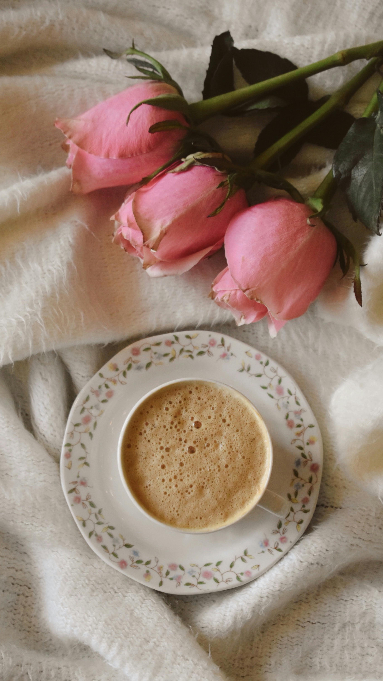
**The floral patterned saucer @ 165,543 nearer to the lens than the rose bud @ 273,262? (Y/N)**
N

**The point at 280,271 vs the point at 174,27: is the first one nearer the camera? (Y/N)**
Y

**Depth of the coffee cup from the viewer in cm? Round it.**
About 42 cm from the camera.

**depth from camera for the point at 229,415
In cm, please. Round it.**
Roughly 42 cm from the viewpoint.

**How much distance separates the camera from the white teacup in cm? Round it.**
The white teacup sits about 40 cm away.

